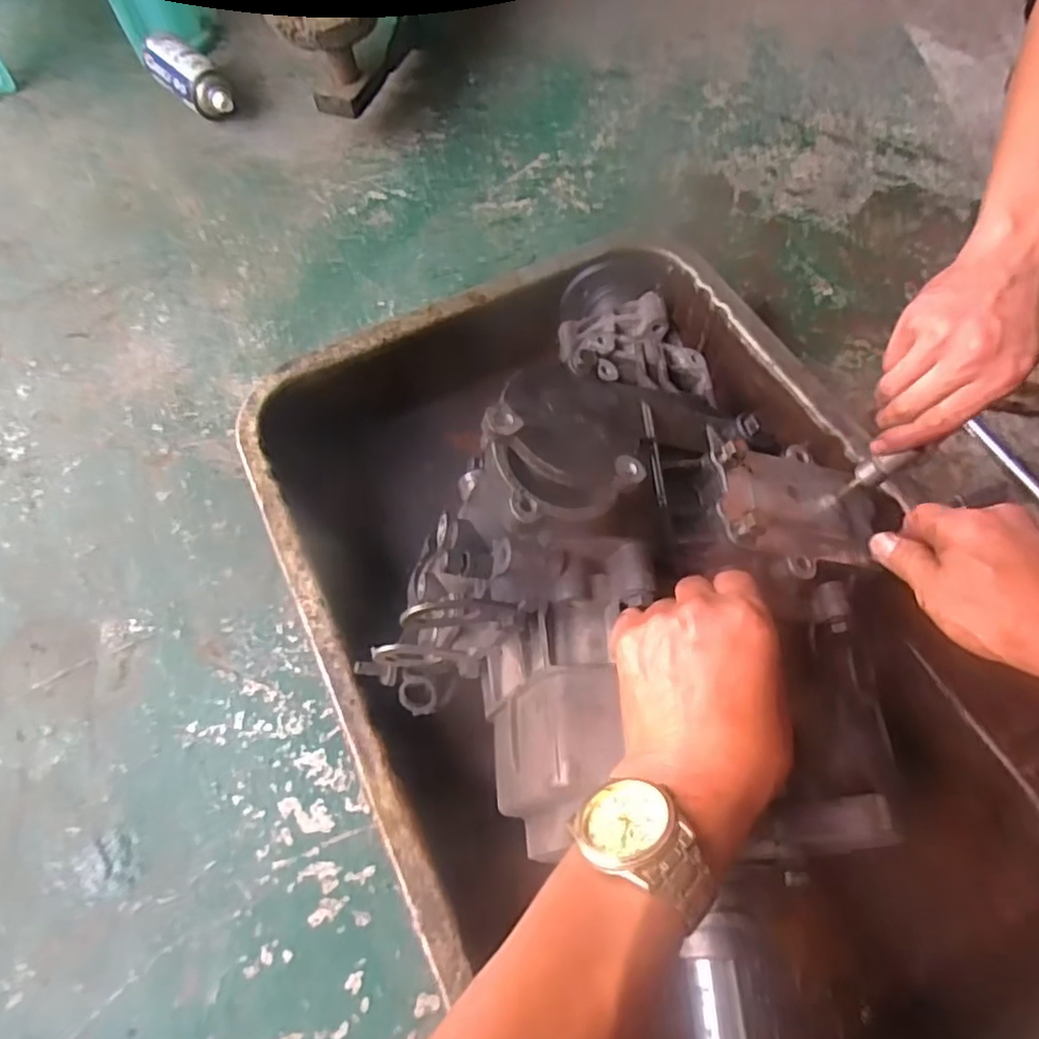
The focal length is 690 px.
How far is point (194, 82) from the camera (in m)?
0.877
